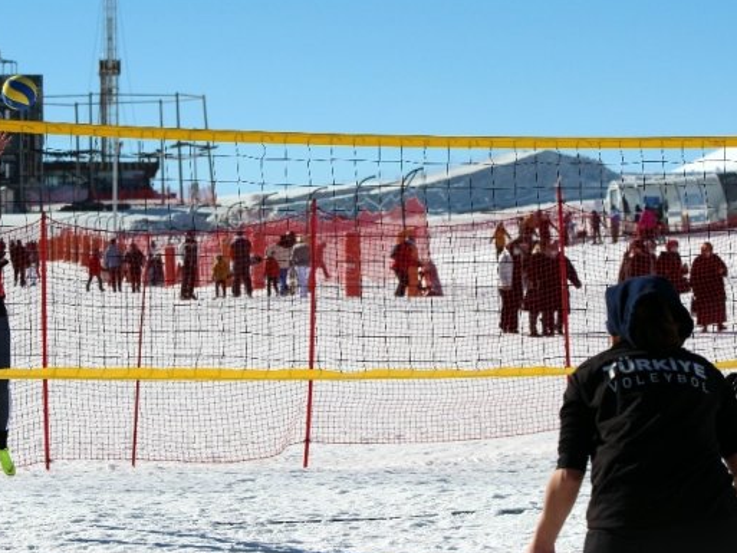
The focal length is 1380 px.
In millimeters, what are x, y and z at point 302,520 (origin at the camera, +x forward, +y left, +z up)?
(7089, 339, -1250)

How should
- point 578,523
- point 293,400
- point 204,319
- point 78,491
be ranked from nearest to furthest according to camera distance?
point 578,523 < point 78,491 < point 293,400 < point 204,319

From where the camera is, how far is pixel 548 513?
326cm

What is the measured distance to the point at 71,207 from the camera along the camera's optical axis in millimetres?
73337

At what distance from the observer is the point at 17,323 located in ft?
70.2

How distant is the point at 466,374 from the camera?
851cm

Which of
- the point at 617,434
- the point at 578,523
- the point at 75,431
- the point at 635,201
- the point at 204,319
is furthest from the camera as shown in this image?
the point at 635,201

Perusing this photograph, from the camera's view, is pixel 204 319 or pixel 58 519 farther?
pixel 204 319

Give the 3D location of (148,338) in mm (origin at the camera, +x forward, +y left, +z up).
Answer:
(19873, 3170, -892)

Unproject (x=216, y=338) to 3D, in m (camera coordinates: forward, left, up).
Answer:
(19.46, 2.15, -0.87)

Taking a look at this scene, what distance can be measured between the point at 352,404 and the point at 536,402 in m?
1.75

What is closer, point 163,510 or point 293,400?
point 163,510

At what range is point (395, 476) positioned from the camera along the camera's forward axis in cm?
873

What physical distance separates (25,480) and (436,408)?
477 centimetres

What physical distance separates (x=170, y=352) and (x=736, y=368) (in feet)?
31.6

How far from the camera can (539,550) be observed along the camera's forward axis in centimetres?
328

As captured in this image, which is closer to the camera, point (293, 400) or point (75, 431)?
point (75, 431)

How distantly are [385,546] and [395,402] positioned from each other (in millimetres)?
6475

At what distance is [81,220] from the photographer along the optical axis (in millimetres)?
60754

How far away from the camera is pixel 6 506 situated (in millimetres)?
7348

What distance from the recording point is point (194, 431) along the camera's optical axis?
38.4ft

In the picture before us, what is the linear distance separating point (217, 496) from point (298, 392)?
6165 mm

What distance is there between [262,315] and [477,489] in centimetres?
1353
